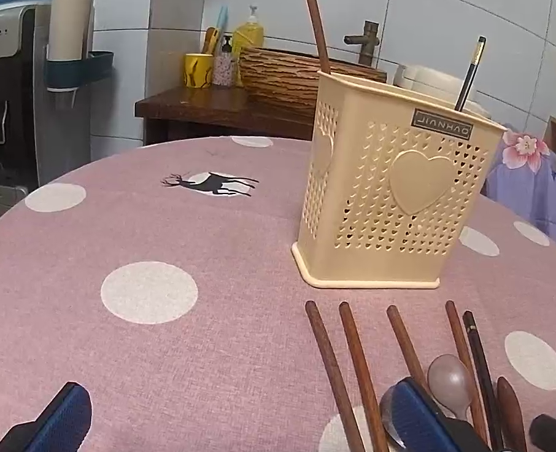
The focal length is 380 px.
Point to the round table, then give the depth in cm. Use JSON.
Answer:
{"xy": [130, 207], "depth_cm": 35.8}

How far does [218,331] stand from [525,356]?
0.837 ft

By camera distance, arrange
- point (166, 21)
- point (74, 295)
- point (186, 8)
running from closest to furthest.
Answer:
point (74, 295) → point (166, 21) → point (186, 8)

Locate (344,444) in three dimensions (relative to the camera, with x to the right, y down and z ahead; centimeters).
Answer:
(3.8, 11.3, 17.3)

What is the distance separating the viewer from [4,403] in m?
0.147

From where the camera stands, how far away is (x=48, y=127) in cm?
72.8

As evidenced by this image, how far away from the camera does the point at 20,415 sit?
0.145 meters

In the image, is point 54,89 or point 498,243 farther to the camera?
point 54,89

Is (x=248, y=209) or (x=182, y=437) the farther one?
(x=248, y=209)

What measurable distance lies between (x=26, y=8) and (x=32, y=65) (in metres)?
0.129

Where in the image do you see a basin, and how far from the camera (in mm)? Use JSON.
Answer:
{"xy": [282, 72], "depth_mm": 806}

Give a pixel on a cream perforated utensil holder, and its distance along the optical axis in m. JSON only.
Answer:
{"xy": [394, 207], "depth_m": 0.269}

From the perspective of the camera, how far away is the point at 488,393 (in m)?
0.211

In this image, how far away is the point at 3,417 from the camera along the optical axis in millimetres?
140

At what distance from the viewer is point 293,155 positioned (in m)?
0.579

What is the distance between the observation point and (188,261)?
29.4cm

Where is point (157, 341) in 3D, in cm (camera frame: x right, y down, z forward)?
(-7.4, 7.0, 21.5)

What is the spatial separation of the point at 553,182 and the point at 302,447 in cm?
90.9

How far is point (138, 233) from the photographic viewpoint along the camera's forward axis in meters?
0.319

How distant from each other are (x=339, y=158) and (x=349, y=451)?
17.6 centimetres
